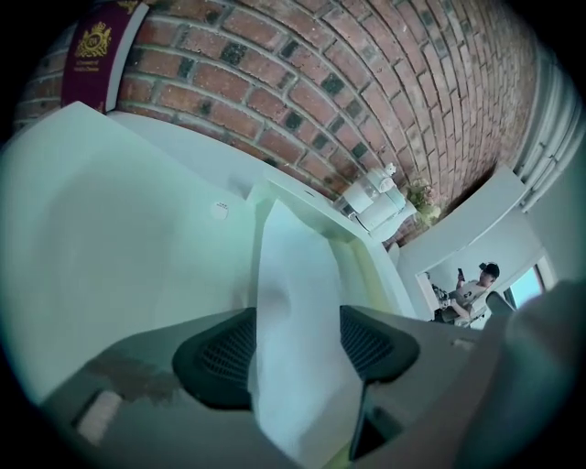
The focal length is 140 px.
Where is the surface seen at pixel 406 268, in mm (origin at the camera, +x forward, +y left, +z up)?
(845, -815, -234)

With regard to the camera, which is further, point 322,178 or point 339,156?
point 322,178

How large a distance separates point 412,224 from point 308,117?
96.9cm

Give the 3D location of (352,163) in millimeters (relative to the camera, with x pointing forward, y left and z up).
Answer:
(361, -163, 215)

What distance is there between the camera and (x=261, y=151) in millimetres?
289

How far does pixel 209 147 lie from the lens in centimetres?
20.7

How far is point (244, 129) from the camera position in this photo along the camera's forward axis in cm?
23.9

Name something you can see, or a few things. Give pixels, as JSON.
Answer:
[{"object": "paper", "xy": [293, 293]}]

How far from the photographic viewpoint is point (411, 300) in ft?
2.473

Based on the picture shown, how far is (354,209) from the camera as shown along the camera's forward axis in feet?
1.173

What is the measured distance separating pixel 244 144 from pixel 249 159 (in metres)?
0.044

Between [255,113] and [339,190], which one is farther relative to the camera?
[339,190]

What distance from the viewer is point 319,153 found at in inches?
12.66

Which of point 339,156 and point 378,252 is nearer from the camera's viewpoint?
point 339,156

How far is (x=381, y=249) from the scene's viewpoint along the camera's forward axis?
1.708 feet

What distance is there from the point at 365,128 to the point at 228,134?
1.077 ft

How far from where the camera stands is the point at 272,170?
305 millimetres

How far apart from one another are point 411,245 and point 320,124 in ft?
3.433
